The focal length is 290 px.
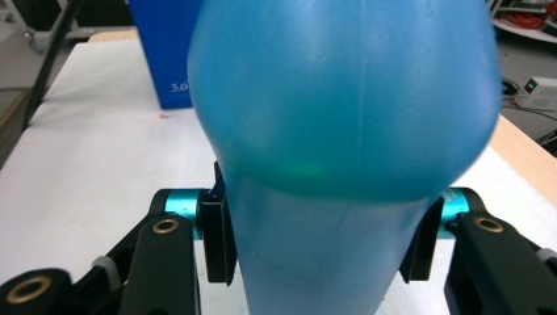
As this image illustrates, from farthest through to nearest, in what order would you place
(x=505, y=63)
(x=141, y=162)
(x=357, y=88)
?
(x=505, y=63) → (x=141, y=162) → (x=357, y=88)

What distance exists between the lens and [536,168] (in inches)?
11.90

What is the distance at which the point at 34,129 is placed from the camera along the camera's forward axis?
12.16 inches

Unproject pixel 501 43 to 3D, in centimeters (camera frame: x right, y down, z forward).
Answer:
(201.6, -102.9, 254.6)

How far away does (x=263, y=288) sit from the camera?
0.287 ft

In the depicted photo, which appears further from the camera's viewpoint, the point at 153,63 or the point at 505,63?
the point at 505,63

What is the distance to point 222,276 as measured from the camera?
3.45 inches

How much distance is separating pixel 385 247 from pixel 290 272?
0.081 ft

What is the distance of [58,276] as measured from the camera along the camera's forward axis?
0.055 metres

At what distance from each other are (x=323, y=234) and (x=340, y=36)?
0.038 m

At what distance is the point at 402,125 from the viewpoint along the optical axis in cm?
4.7

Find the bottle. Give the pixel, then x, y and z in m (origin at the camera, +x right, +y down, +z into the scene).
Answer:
(342, 99), at (0.010, -0.010, 0.046)

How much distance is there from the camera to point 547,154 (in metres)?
0.324

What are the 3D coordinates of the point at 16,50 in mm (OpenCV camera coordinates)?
(-1568, -648, 1705)

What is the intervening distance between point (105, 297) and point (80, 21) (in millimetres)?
2073

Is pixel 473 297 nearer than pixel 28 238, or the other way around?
pixel 473 297

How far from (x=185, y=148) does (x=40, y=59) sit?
1928 mm

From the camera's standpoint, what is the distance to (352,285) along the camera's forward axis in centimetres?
7.7
